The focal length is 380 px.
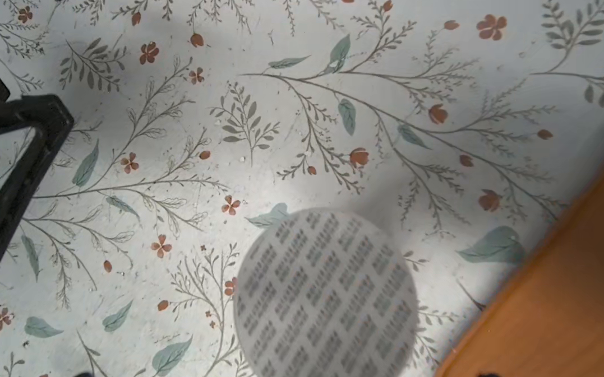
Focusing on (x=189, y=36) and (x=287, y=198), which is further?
(x=189, y=36)

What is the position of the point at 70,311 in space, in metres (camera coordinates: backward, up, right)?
(-0.258, -0.080, -0.161)

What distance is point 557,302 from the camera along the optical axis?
201 millimetres

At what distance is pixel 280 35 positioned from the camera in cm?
26.1

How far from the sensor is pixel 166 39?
0.913 ft

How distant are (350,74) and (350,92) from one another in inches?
0.44

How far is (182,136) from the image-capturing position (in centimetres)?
26.3

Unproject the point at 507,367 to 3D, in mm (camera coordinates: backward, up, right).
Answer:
(-201, -87, 107)

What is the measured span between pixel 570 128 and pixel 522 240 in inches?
2.58

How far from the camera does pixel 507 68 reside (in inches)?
9.00

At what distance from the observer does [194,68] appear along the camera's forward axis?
0.885 feet

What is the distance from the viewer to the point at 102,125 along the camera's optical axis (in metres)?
0.277

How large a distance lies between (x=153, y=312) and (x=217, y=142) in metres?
0.113

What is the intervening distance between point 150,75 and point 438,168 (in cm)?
21.2

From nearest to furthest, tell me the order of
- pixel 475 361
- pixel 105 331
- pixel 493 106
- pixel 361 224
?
pixel 361 224
pixel 475 361
pixel 493 106
pixel 105 331

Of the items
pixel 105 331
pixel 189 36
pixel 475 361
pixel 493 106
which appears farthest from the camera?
pixel 189 36

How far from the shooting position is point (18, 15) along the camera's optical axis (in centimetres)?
31.0

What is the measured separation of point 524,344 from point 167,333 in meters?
0.207

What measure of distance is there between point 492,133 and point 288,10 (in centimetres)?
15.4

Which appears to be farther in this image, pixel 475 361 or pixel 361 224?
pixel 475 361

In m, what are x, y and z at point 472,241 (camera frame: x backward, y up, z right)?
(-0.217, -0.028, 0.096)

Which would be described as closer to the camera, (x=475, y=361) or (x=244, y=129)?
(x=475, y=361)

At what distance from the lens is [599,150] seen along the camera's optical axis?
0.212 metres
